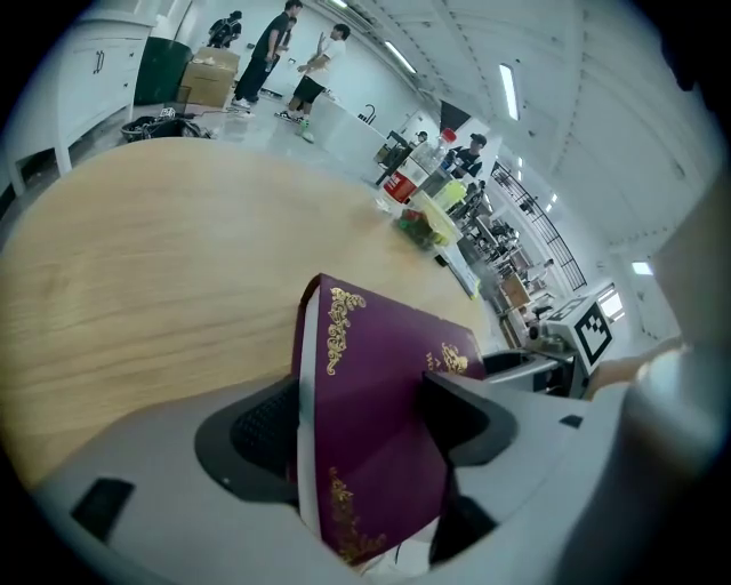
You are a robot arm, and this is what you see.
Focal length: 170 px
Question: Where in the image do you see the book, and how far from the camera (in cm)?
Answer: x=377, y=435, 6.7 centimeters

